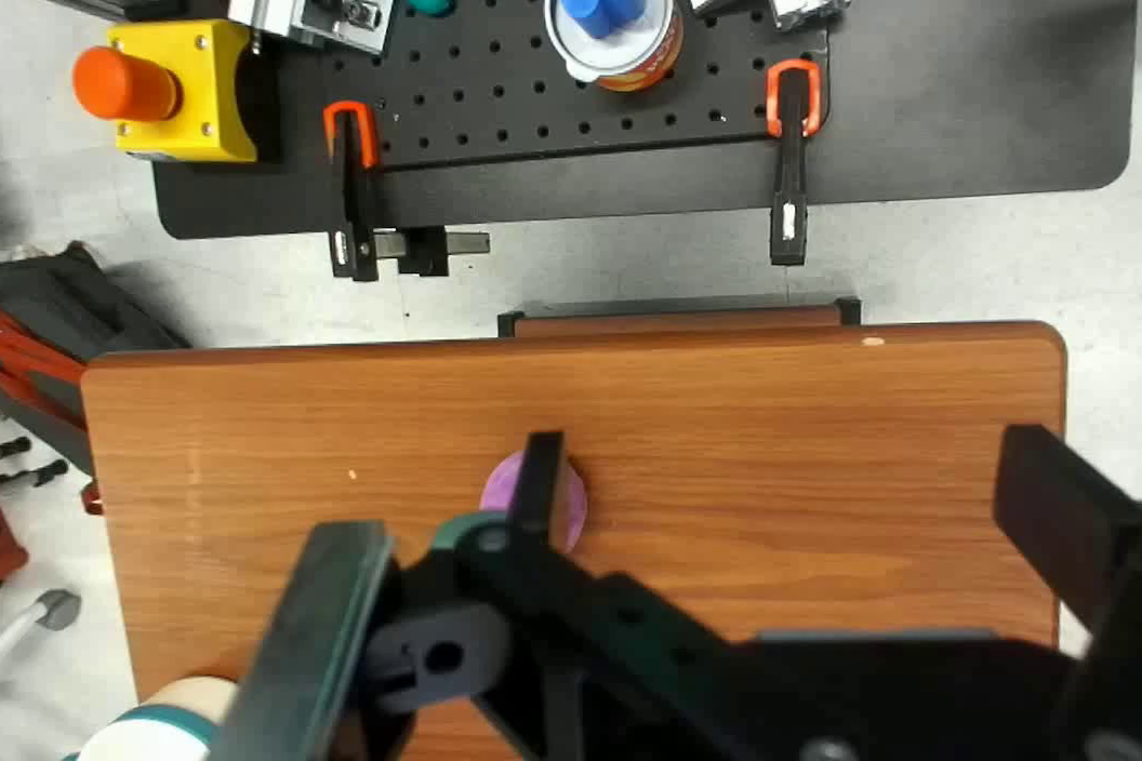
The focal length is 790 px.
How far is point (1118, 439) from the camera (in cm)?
108.9
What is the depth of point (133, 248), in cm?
132.5
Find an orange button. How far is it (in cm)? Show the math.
Position in the image: (121, 83)
Edges: (121, 118), (129, 55)
Span in pixels = sqrt((129 - 121)^2 + (118 - 55)^2) = 64 px
Real span: about 3.5 cm
Distance from the camera = focal length * real span / span in pixels = 790 * 3.5 / 64 = 43.2 cm
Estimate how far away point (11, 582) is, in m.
1.49
